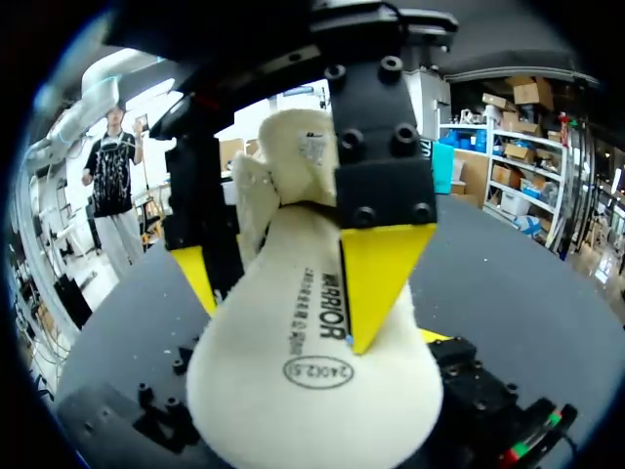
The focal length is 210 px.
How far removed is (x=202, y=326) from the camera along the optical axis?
4.74 inches

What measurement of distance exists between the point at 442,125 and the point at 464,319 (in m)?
3.966

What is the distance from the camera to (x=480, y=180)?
166.1 cm

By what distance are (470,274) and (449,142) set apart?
3510mm

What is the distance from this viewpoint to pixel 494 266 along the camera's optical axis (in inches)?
6.97

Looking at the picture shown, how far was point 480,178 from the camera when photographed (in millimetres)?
1660

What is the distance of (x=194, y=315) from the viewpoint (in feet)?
0.425

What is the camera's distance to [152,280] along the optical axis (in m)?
0.165

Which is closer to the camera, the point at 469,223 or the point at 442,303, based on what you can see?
the point at 442,303

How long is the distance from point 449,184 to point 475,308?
0.499 m

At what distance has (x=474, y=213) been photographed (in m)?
0.360

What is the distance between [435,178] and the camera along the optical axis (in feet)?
1.571

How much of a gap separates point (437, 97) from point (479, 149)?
1.705m

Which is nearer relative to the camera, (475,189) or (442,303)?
(442,303)

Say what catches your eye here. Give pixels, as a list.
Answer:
- insole (312, 390)

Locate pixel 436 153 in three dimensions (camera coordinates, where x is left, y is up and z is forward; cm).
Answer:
(-29.3, 25.4, 44.5)

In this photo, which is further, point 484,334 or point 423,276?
point 423,276

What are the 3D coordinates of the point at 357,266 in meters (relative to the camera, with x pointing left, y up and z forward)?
(-0.007, -0.004, 0.047)
